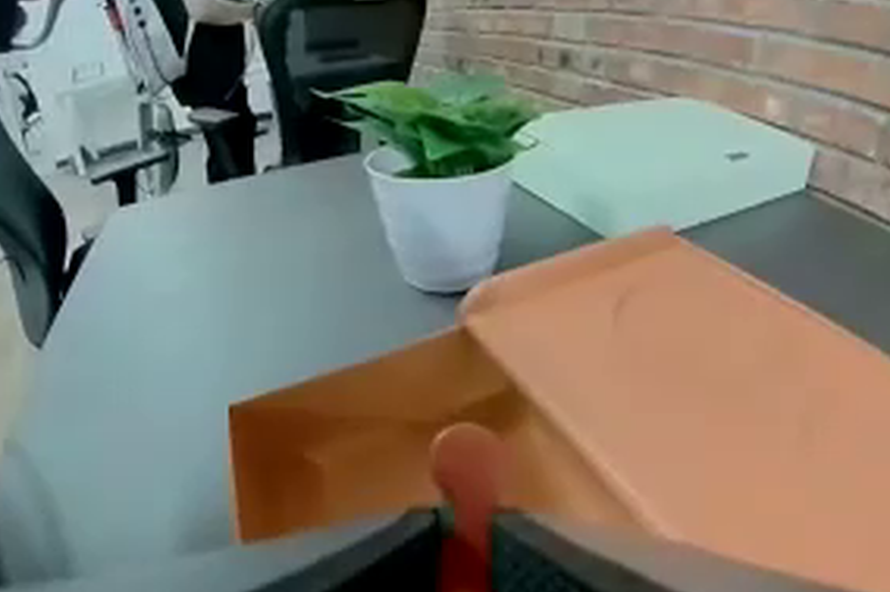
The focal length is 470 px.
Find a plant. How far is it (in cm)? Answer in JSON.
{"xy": [443, 126], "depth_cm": 31.1}
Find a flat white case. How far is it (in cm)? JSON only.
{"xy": [672, 158], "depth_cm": 46.1}
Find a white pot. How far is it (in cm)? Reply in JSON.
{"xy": [443, 227], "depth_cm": 34.0}
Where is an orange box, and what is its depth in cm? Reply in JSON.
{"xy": [358, 421], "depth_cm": 23.9}
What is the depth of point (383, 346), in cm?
33.0
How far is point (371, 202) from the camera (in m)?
0.548
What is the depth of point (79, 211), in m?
2.478
